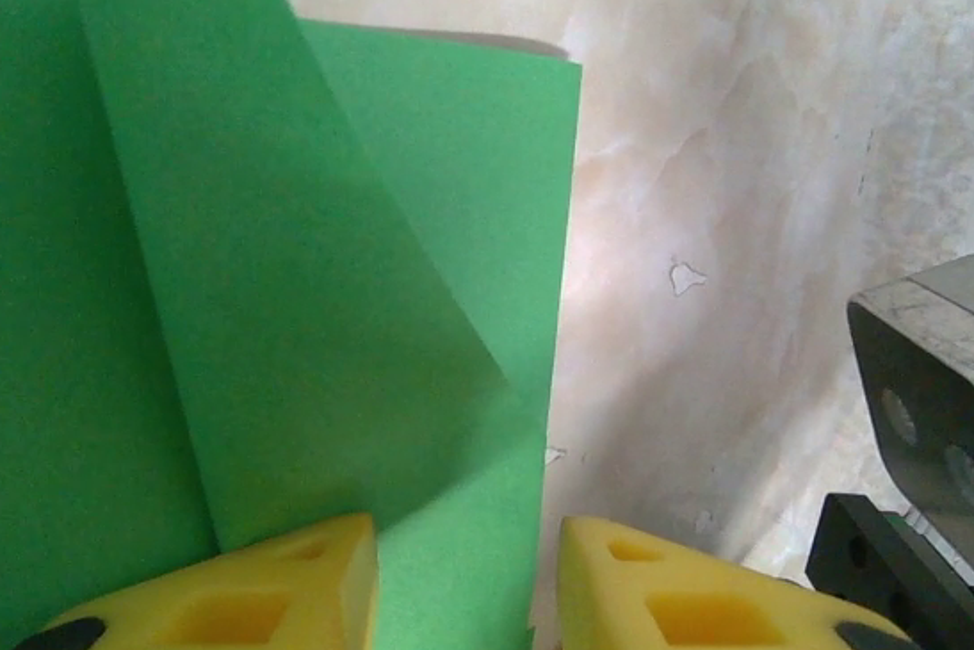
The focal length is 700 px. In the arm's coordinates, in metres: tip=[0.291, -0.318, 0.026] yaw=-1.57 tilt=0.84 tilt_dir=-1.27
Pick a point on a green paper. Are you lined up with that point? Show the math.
Green paper: at (27, 325)
Spot straight below the gripper: (436, 533)
Offset right in the image: about -0.045 m
Offset up in the image: about 0.039 m
Image right, in the arm's axes = (cos(yaw), sin(yaw)) = (cos(-1.57), sin(-1.57)) = (0.001, -1.000)
Image up, in the arm's axes = (-sin(yaw), cos(yaw)) = (1.000, 0.001)
Move = offset right * image right + offset up * image up = -0.045 * (0.001, -1.000) + 0.039 * (1.000, 0.001) = (0.039, 0.045) m
Goal = tip + move = (0.291, -0.318) + (0.039, 0.045) = (0.330, -0.273) m
Distance to move = sqrt(0.039^2 + 0.045^2) = 0.060 m
Lined up (within 0.02 m)? 0.060 >= 0.02, so no
